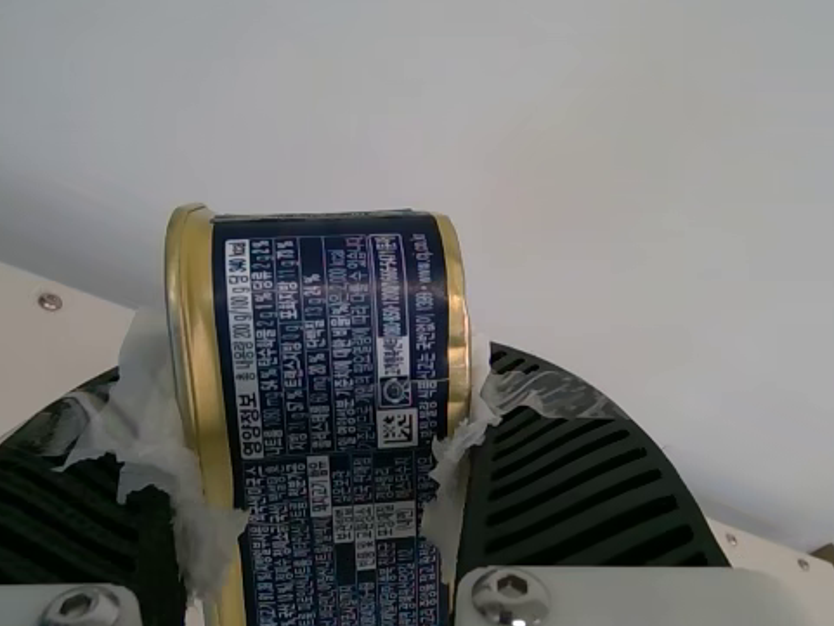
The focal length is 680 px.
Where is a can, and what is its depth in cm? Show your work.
Pixel: (321, 325)
Opposite edges: (198, 454), (445, 433)
Span in pixels = √((445 − 198)² + (454 − 433)²) = 248 px
Real span ≈ 4.0 cm
Distance from the camera = focal length × real span ÷ span in pixels = 680 × 4.0 ÷ 248 = 11.0 cm
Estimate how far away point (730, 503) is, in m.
0.697
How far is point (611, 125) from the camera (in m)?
0.419
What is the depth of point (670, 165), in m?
0.437
